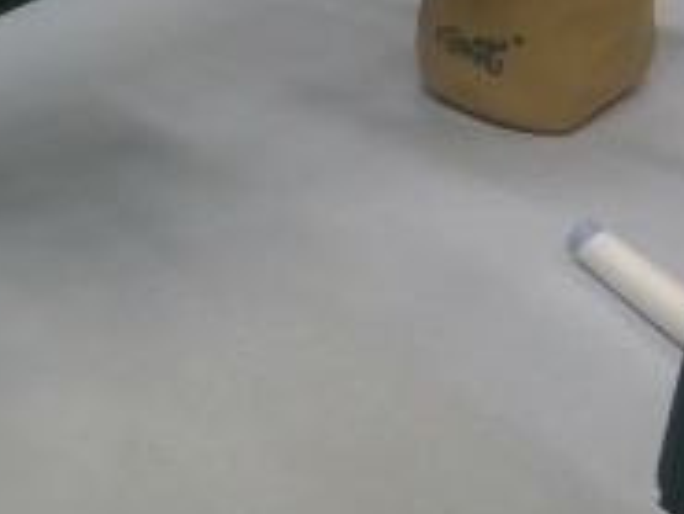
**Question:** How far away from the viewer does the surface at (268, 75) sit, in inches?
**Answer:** about 15.1 in

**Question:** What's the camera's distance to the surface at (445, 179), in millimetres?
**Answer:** about 304 mm

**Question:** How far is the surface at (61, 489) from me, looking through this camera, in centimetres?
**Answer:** about 21.3 cm

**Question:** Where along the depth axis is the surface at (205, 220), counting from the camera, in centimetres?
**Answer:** about 30.2 cm

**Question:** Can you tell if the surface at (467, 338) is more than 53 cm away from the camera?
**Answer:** no

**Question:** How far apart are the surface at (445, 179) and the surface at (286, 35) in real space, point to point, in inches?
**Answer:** about 6.1 in

